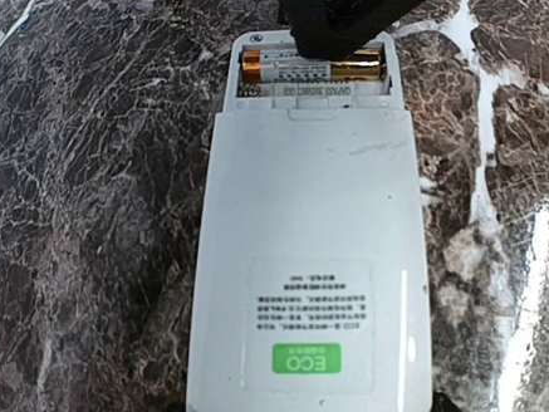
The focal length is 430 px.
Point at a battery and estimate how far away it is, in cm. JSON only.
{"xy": [277, 64], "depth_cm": 12.8}
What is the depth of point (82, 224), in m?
0.131
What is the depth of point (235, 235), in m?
0.102
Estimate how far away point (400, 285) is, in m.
0.094
